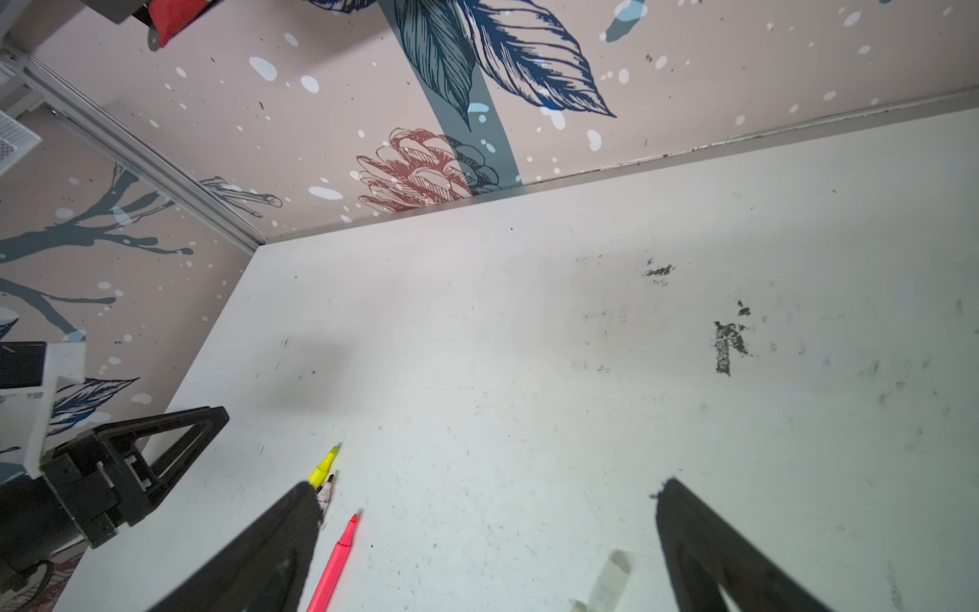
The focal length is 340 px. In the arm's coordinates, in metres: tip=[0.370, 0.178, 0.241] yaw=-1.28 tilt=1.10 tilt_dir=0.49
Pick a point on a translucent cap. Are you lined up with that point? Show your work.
Translucent cap: at (609, 579)
Spot straight below the gripper: (595, 537)
Offset right in the picture ≈ 0.006 m
Offset up in the picture ≈ -0.025 m
Picture right, in the arm's axes = (cos(yaw), sin(yaw)) = (cos(-1.28), sin(-1.28)) = (0.287, -0.958)
Picture up, in the arm's axes = (-sin(yaw), cos(yaw)) = (0.958, 0.287)
Move = offset right · picture right + offset up · picture up = 0.006 · (0.287, -0.958) + (-0.025) · (0.958, 0.287) = (-0.022, -0.013) m
Target = tip + move = (0.370, 0.178) + (-0.022, -0.013) = (0.348, 0.165) m
Length of the move = √((-0.022)² + (-0.013)²) = 0.026 m
Lined up (within 0.02 m)? 0.026 ≥ 0.02, so no
